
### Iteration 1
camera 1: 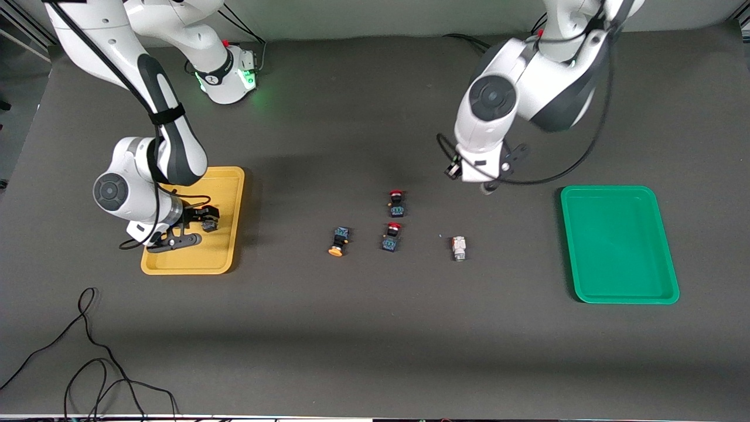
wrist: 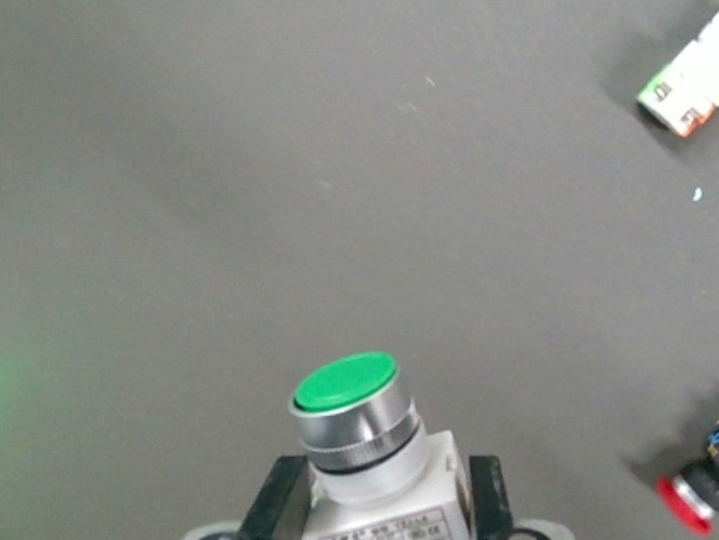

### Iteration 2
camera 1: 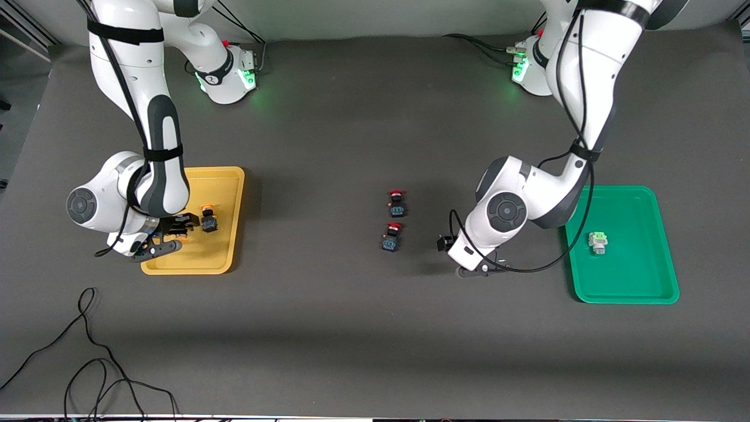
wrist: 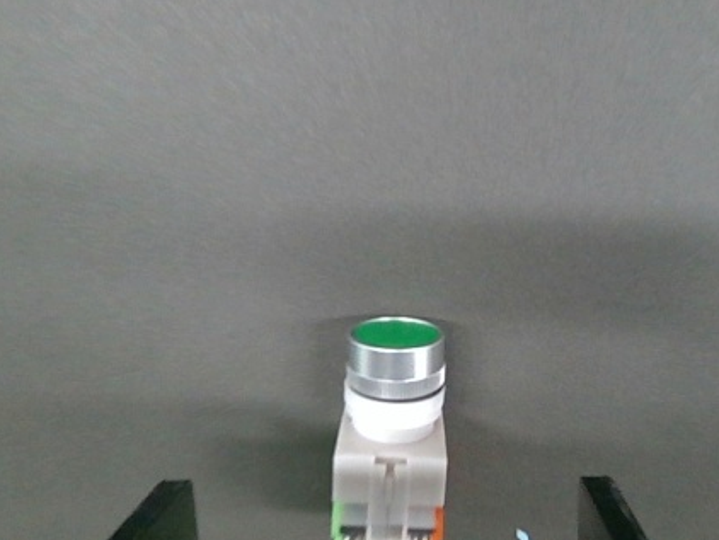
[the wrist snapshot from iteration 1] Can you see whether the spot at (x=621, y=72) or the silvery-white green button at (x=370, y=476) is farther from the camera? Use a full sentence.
Of the spot at (x=621, y=72) and the silvery-white green button at (x=370, y=476), the camera is farther from the spot at (x=621, y=72).
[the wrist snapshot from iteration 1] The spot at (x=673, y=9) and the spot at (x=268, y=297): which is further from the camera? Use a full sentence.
Out of the spot at (x=673, y=9) and the spot at (x=268, y=297), the one further from the camera is the spot at (x=268, y=297).
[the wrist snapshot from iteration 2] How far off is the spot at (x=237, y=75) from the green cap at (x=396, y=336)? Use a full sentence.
Taking depth into account, the green cap at (x=396, y=336) and the spot at (x=237, y=75) are 3 inches apart.
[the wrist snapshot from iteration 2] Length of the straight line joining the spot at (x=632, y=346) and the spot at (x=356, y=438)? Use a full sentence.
The actual distance between the spot at (x=632, y=346) and the spot at (x=356, y=438) is close to 4 inches.
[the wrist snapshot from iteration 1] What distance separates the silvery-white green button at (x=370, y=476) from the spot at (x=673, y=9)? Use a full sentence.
The Euclidean distance from the silvery-white green button at (x=370, y=476) to the spot at (x=673, y=9) measures 12 inches.
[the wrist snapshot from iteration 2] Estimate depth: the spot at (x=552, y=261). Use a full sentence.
The distance from the camera to the spot at (x=552, y=261) is 8 inches.
